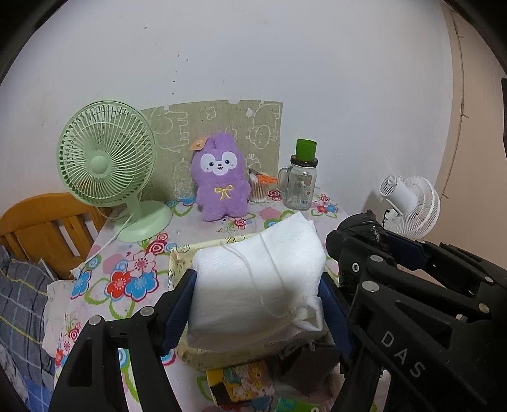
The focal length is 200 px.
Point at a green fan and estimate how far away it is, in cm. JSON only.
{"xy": [106, 165], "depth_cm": 25.5}
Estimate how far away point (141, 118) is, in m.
0.264
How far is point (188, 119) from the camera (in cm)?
45.0
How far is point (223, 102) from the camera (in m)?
0.447
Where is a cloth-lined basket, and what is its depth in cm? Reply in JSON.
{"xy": [181, 257], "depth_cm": 26.0}
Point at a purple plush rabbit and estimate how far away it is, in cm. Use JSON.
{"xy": [220, 181], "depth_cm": 44.9}
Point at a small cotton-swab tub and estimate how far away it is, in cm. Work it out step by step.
Position in the image: (260, 189)
Endpoints: (252, 202), (263, 173)
Span in pixels = √((263 - 252)² + (202 - 173)²) = 31 px
Actual span ≈ 9.0 cm
Distance = focal length · actual span / span in pixels = 200 · 9.0 / 31 = 58.1 cm
